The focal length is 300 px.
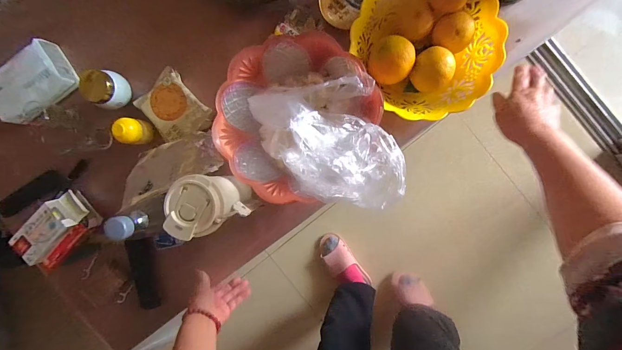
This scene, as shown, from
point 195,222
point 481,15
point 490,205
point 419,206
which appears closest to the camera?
point 195,222

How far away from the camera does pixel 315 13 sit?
560mm

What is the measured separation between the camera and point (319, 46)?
1.579ft

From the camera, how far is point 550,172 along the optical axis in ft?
1.236

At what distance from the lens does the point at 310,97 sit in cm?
50.9

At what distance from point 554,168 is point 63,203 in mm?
826

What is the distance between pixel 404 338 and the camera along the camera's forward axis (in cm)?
59.4

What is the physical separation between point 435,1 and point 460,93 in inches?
6.16

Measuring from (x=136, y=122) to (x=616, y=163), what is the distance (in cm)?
135.7

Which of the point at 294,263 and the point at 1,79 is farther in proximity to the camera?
the point at 294,263

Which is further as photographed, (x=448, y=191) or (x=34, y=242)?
(x=448, y=191)

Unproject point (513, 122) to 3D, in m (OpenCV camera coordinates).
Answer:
(0.291, -0.075, 0.435)

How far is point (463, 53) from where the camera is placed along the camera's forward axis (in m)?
0.542

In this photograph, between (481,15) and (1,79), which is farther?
(1,79)

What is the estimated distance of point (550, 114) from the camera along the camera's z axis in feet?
1.443

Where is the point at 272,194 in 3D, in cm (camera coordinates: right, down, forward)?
(-6.5, 3.2, 50.6)

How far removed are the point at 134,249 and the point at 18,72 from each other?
40.4 centimetres

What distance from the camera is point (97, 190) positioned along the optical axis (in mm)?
694

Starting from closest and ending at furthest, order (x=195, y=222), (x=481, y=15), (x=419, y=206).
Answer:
(x=195, y=222) → (x=481, y=15) → (x=419, y=206)

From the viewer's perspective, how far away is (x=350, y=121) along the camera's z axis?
384 millimetres

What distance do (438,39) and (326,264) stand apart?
762 millimetres

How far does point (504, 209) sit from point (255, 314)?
100.3cm

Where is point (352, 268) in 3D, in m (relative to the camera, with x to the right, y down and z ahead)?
(0.138, 0.310, 1.006)
